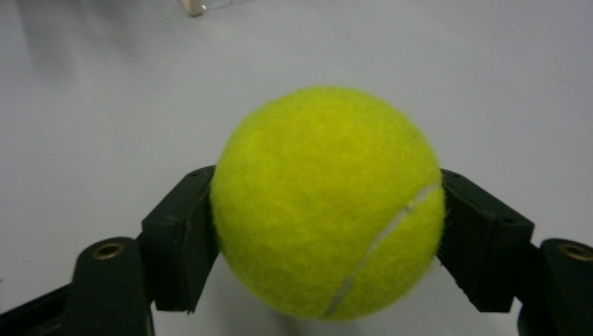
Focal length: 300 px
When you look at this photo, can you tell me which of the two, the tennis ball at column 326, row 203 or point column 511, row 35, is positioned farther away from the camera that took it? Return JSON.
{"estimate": "point column 511, row 35"}
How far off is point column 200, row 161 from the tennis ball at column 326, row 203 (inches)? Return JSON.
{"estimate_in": 5}
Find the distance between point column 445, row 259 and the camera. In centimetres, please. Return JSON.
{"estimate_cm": 9}
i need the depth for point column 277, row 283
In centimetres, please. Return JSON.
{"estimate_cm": 7}
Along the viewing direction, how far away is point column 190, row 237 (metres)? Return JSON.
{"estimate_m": 0.07}
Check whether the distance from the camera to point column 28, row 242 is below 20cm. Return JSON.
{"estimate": true}
